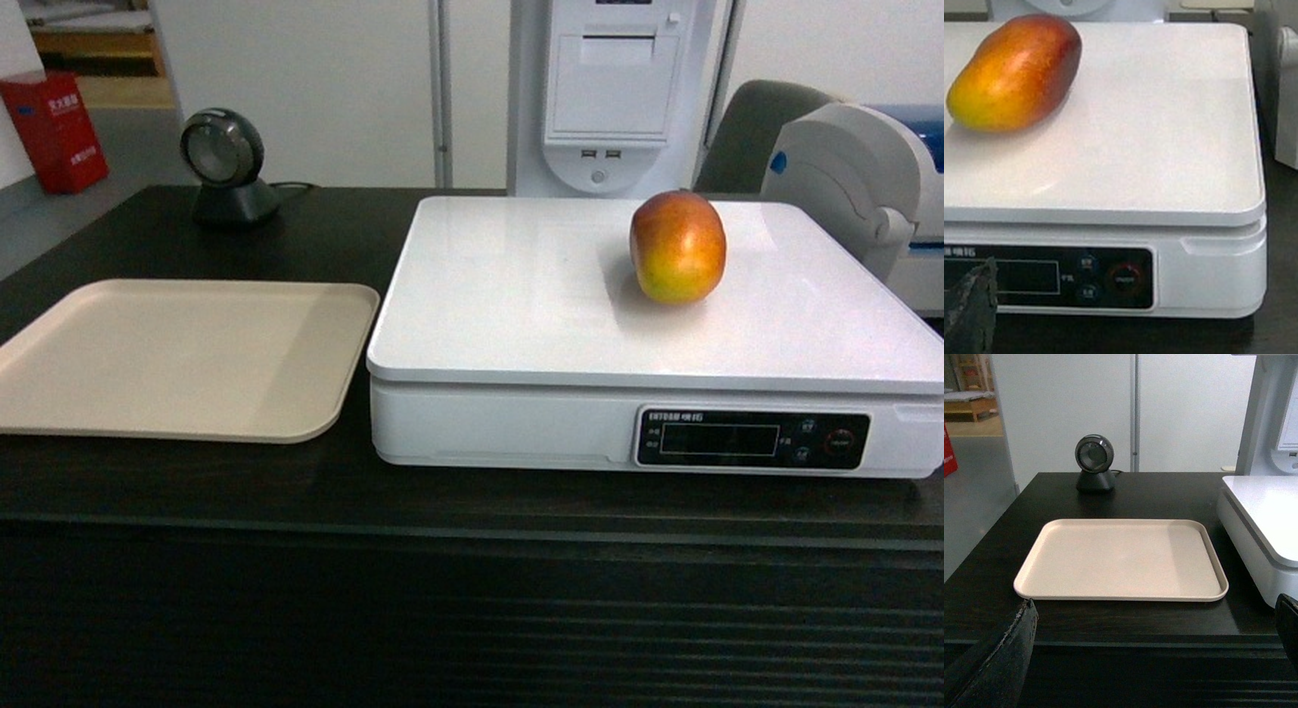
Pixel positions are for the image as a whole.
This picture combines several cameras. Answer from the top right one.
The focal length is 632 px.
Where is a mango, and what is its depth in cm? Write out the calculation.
Position in the image: (1017, 75)
Edge pixels: (979, 48), (1059, 106)
Size in the image = √((1059 − 979)² + (106 − 48)²) = 99 px
Physical size ≈ 6.0 cm
Distance = focal length × physical size / size in the image = 632 × 6.0 / 99 = 38.3 cm
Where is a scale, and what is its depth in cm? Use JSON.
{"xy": [1148, 135], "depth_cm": 40.1}
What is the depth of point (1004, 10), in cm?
66.1
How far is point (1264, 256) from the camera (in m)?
0.356
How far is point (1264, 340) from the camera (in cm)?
37.0
